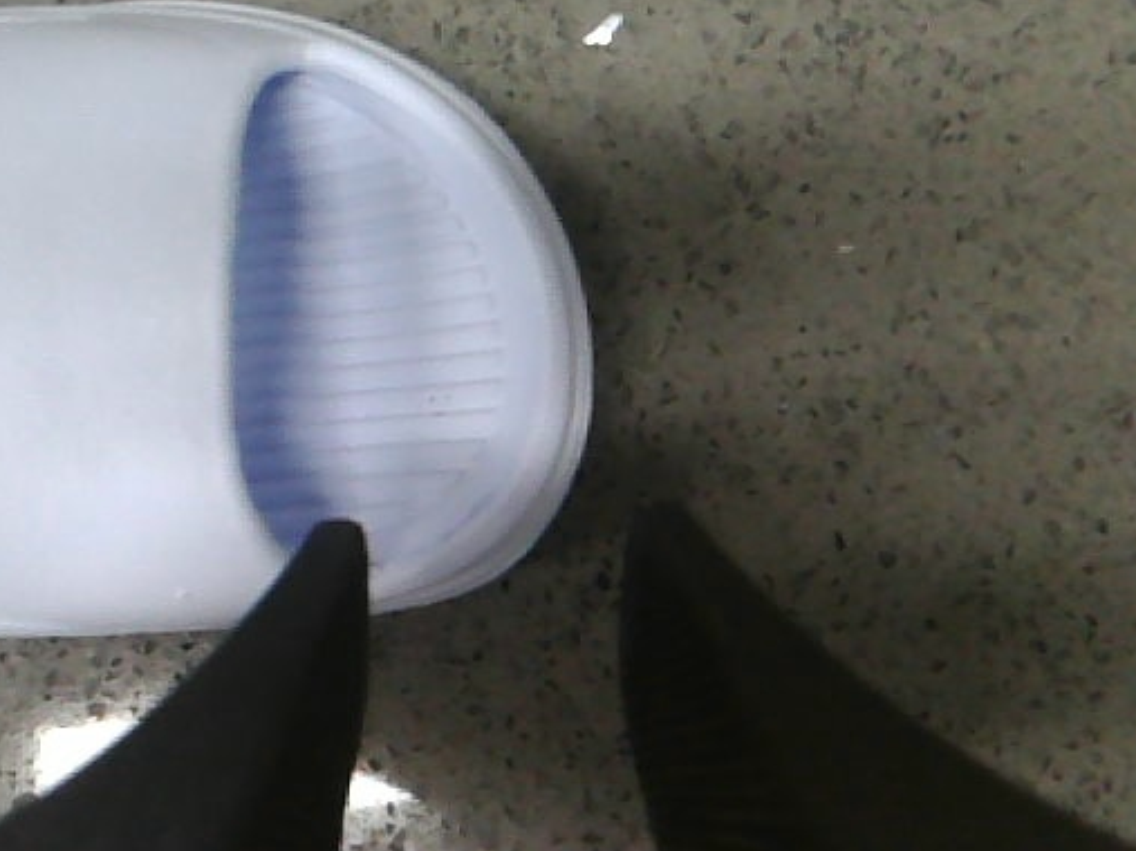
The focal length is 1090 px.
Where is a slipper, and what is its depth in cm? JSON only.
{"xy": [155, 285], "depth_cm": 14.3}
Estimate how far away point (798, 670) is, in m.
0.081
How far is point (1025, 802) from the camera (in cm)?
6.4
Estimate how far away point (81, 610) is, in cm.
14.4
